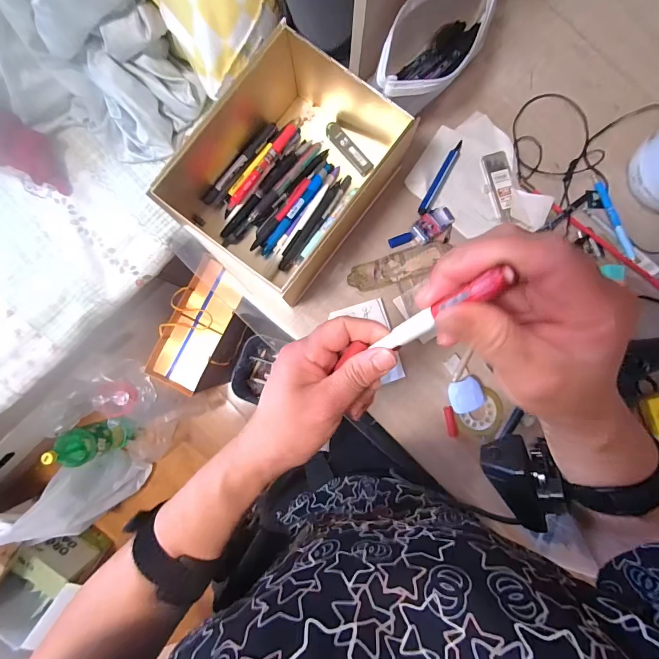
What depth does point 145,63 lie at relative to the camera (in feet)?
2.300

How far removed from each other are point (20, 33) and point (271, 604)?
38.12 inches

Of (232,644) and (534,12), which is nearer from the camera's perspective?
(232,644)

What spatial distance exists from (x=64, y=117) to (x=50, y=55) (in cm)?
10.8

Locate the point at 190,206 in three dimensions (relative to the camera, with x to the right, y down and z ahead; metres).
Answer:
(-0.177, -0.156, 0.452)

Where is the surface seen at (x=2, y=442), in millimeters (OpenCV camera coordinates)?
(-853, 293, 926)

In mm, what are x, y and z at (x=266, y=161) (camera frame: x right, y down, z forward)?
(-80, -213, 451)

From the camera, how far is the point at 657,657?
15.3cm

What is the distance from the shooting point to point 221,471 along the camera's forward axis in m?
0.231

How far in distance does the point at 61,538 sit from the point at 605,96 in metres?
1.551

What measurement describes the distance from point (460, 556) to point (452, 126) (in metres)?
0.501

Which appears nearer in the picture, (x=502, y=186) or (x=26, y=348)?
(x=502, y=186)

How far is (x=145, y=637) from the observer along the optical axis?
0.253 meters

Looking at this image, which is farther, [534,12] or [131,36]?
[131,36]

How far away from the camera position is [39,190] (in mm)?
778

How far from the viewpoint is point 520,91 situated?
487mm

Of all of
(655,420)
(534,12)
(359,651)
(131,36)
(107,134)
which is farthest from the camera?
(107,134)

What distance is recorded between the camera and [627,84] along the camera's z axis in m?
0.484

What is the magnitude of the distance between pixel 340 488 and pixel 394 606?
173 mm

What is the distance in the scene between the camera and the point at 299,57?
410mm

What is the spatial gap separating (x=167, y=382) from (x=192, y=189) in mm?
546

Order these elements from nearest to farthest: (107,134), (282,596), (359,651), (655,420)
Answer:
(359,651), (282,596), (655,420), (107,134)

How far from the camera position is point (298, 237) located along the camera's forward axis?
0.453 m
